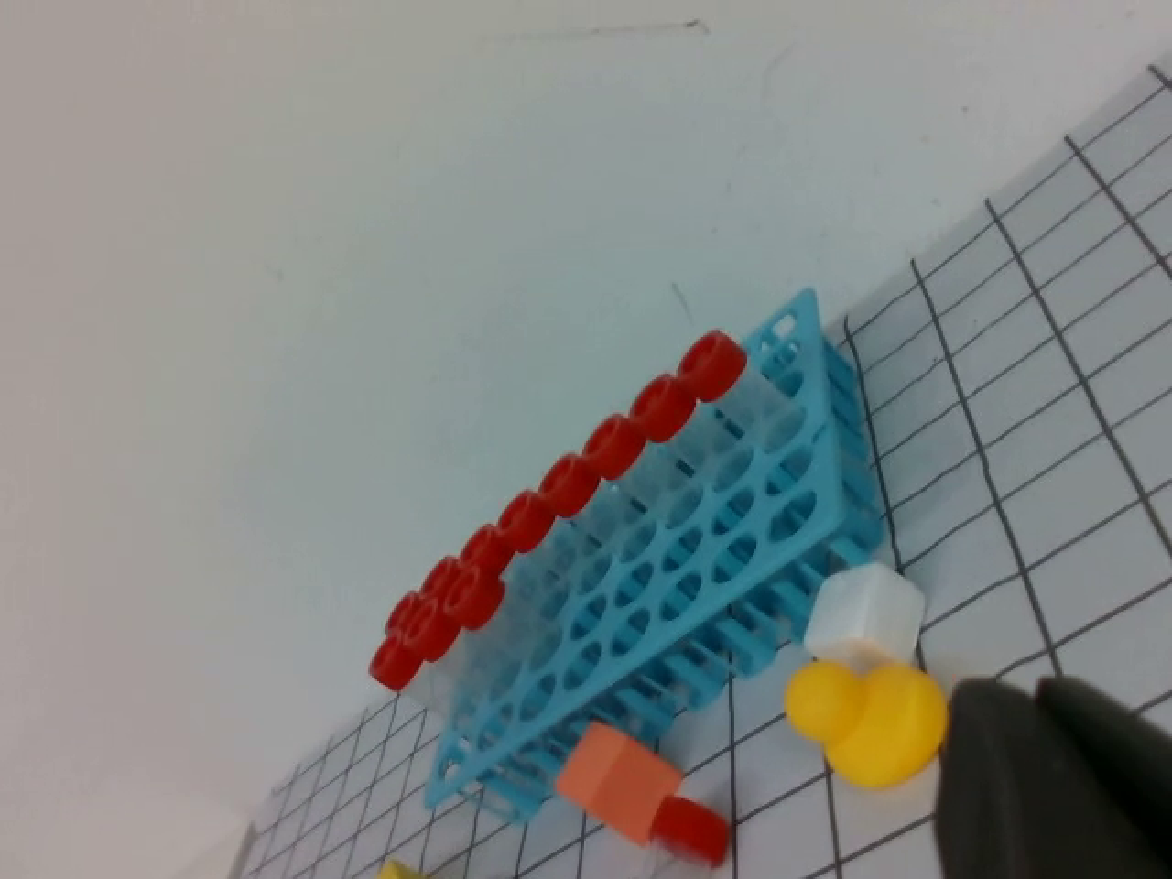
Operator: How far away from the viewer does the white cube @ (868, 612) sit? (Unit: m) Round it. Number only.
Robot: 0.40
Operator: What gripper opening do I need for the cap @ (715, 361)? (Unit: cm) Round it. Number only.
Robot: 3
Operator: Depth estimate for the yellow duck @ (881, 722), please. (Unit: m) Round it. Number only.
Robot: 0.37
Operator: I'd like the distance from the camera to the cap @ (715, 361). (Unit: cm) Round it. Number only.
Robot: 46
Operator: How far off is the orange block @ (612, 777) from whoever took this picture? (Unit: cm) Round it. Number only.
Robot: 45
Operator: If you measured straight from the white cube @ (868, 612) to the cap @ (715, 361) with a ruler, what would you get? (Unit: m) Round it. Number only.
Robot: 0.12
